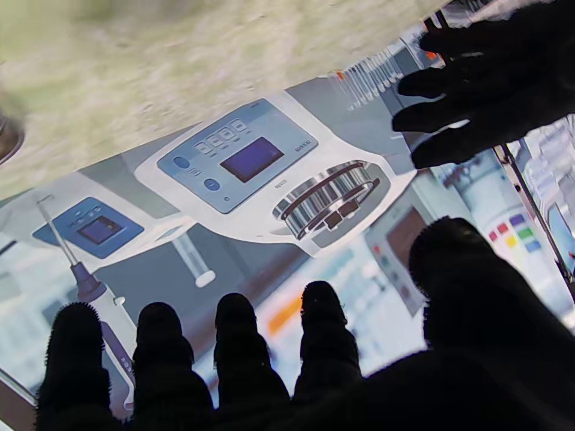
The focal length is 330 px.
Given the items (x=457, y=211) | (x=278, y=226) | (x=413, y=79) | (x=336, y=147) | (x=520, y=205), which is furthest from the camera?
(x=520, y=205)

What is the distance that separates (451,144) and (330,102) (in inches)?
28.71

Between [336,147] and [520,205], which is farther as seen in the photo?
[520,205]

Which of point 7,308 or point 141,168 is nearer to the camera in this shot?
point 7,308

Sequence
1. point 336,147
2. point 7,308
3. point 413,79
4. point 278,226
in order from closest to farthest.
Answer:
point 413,79, point 7,308, point 278,226, point 336,147

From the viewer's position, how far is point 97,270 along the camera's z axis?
0.479m

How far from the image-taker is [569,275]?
1479mm

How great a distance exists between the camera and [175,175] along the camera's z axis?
0.585 metres

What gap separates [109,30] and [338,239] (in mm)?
618

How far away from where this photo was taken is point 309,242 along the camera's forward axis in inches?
27.95

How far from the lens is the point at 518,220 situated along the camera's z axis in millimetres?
1175

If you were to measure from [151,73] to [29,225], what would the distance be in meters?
0.322

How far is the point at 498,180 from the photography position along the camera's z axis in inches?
45.84

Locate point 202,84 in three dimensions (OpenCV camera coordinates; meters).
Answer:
(-0.112, -0.172, 0.418)

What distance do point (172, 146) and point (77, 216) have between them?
0.686 ft

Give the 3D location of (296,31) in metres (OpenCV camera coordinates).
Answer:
(0.010, -0.242, 0.433)

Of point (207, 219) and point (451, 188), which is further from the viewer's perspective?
point (451, 188)

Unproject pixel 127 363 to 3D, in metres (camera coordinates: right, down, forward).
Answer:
(-0.245, 0.226, 0.473)

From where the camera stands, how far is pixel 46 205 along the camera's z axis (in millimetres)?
462

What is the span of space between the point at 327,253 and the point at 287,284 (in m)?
0.128

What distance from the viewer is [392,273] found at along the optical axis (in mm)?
832

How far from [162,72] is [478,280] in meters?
0.342

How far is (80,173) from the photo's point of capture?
0.498 m
